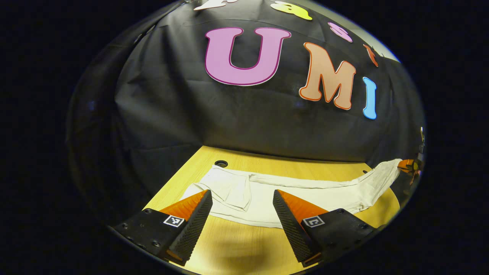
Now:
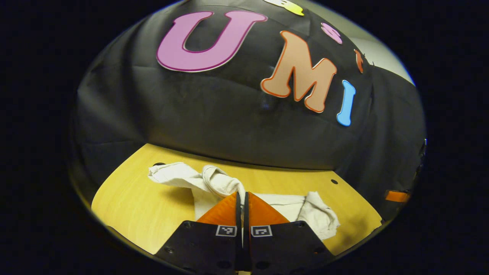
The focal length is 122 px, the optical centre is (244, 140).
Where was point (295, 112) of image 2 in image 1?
[328, 111]
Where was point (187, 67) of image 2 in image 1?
[240, 81]
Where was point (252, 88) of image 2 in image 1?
[292, 96]
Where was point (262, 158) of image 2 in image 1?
[305, 154]
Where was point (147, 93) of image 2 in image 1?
[203, 102]
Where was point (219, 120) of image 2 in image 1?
[268, 122]
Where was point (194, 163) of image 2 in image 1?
[247, 160]
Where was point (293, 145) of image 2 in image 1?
[330, 141]
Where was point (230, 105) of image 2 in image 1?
[276, 109]
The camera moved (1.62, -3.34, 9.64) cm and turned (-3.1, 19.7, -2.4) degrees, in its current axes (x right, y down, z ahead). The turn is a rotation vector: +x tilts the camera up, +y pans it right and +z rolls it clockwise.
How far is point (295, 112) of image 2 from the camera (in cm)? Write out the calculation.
In image 1: (328, 111)
Lens distortion: too large to triangulate
Depth by eye ≈ 41.4 cm
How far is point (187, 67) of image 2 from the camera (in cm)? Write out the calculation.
In image 1: (240, 81)
Lens distortion: too large to triangulate
Depth by eye ≈ 27.9 cm
